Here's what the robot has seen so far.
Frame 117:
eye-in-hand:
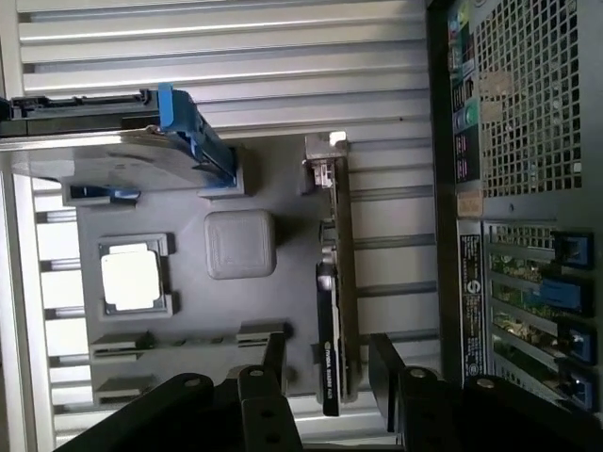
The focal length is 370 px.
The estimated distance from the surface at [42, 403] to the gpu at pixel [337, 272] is 275 mm.
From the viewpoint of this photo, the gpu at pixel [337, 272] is 221 mm away.
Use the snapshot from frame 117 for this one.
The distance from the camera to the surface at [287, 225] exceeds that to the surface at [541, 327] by 99 mm.
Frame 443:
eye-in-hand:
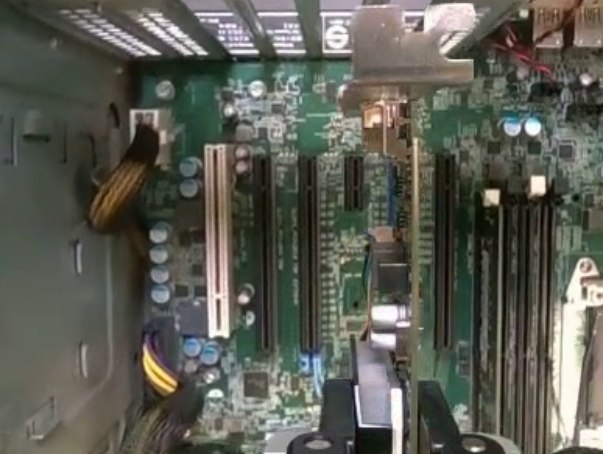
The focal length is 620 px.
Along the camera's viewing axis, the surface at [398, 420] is 126 mm out.
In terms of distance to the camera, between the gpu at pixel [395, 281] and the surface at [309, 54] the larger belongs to the surface at [309, 54].
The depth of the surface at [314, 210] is 278 mm.
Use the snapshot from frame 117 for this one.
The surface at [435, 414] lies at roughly 83 mm from the camera.
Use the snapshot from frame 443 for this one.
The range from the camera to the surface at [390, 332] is 145 mm.
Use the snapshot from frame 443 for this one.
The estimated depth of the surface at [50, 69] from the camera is 208 mm.
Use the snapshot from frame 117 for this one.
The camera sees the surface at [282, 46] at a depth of 295 mm.
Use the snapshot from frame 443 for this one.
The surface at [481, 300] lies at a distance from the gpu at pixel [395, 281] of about 151 mm.
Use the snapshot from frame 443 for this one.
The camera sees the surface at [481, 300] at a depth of 281 mm.
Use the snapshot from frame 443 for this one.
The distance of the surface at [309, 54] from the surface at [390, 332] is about 157 mm.
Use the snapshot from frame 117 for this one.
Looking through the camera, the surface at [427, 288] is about 301 mm away.
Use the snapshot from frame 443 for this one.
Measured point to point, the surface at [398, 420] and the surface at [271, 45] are 171 mm apart.
